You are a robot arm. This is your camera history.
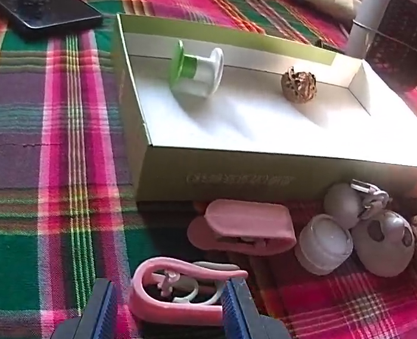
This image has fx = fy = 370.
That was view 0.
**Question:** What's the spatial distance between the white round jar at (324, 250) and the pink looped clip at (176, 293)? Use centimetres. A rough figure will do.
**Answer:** 8 cm

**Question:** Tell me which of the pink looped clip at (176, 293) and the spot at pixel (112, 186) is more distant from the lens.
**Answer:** the spot at pixel (112, 186)

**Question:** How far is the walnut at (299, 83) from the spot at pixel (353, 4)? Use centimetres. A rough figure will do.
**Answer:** 37 cm

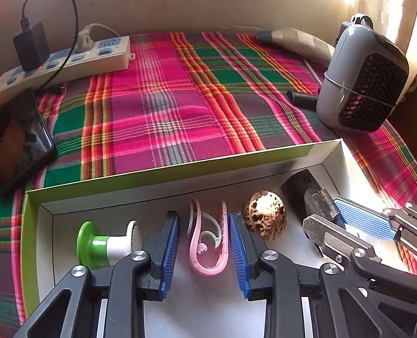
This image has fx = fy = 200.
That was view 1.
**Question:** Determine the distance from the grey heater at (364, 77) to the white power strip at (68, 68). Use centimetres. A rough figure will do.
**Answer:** 35 cm

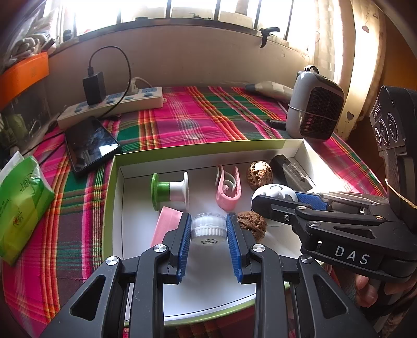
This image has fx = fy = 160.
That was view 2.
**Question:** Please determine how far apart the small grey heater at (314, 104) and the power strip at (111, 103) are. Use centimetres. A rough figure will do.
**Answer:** 38 cm

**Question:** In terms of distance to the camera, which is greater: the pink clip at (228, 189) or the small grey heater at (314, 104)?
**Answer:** the small grey heater

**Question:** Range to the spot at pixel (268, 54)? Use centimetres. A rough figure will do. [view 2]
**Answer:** 41 cm

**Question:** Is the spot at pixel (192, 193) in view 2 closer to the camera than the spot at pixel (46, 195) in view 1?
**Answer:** no

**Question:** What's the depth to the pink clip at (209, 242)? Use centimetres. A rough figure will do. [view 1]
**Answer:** 11 cm

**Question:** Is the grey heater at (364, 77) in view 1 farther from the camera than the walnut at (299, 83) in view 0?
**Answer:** no

